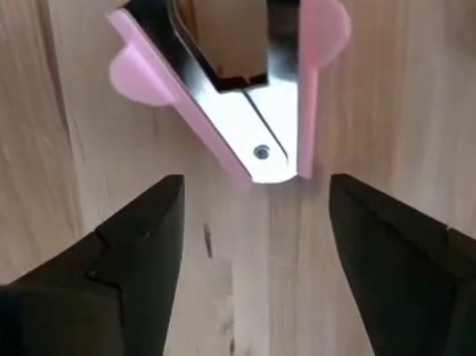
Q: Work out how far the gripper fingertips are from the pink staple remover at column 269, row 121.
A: 2.1 cm.
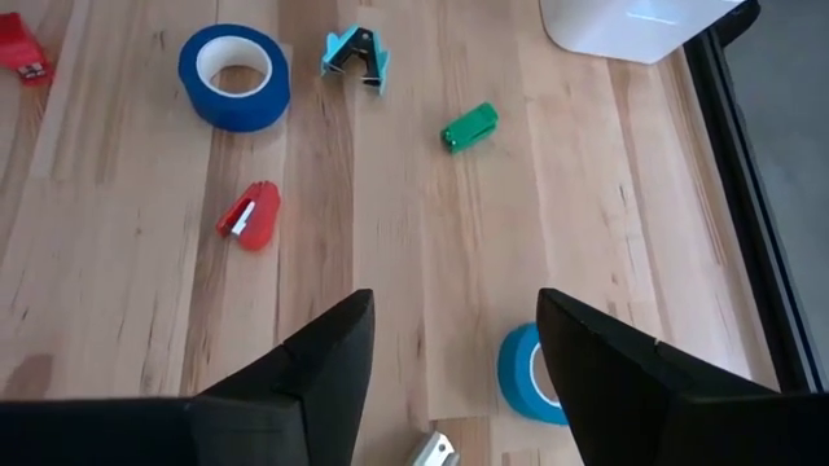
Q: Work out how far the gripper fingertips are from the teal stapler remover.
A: 23.7 cm.
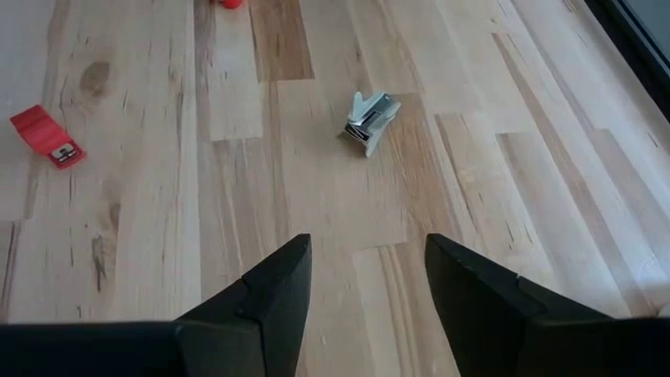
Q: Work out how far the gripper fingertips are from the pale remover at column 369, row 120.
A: 13.5 cm.
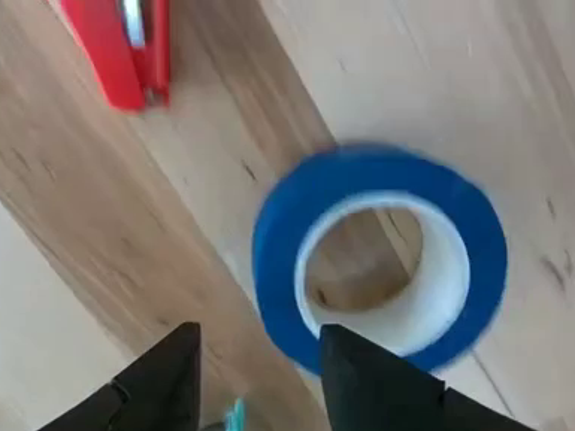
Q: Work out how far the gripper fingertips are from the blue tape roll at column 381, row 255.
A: 5.4 cm.
